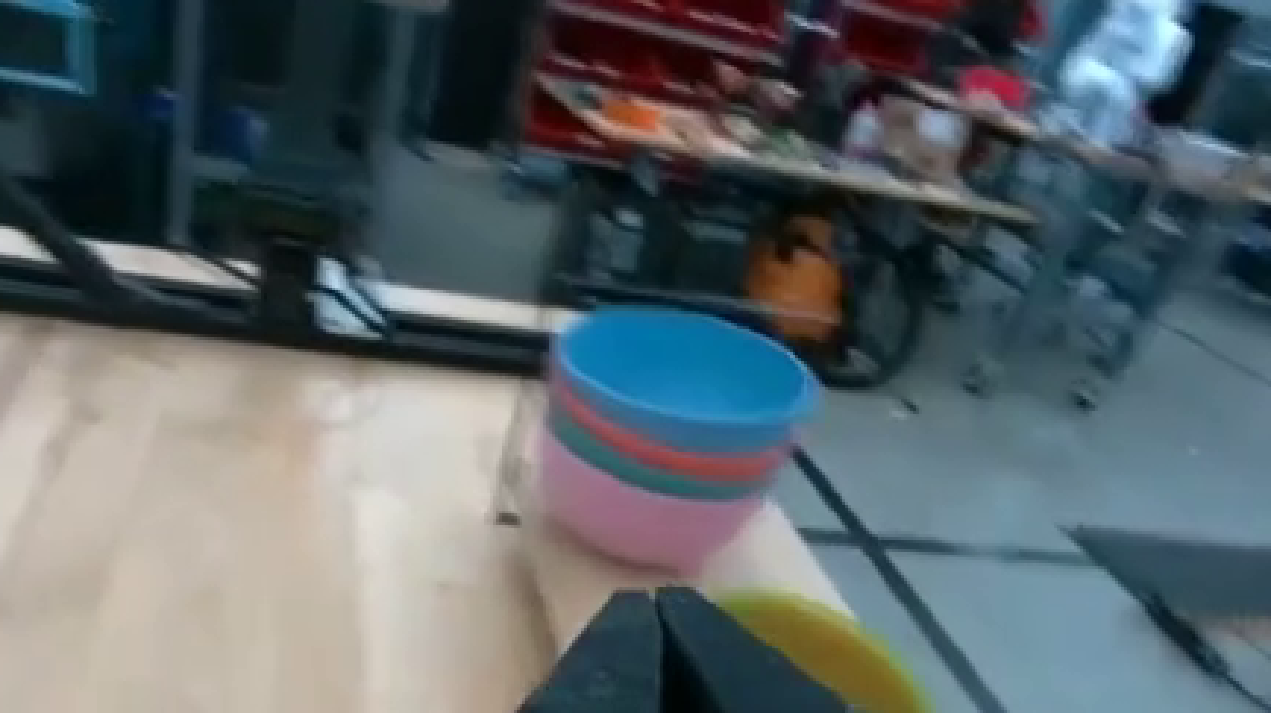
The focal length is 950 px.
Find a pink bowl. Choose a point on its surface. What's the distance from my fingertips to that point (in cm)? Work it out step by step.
Where the fingertips would meet: pixel (645, 625), depth ≈ 10.9 cm
Pink bowl: pixel (650, 529), depth ≈ 52.1 cm
Forward = object depth - fingertip depth = 52.1 - 10.9 = 41.2 cm
Right of the fingertips ≈ 4.3 cm
Down from the fingertips ≈ 1.7 cm
Total distance = sqrt(forward^2 + right^2 + down^2) = sqrt(41.2^2 + 4.3^2 + 1.7^2) = 41.5 cm
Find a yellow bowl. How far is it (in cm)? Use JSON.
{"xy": [838, 652], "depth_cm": 44.7}
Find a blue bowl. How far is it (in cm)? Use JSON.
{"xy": [697, 382], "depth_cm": 59.9}
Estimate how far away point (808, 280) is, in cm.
343.0
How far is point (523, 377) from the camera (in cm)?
87.2
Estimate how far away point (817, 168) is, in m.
3.23
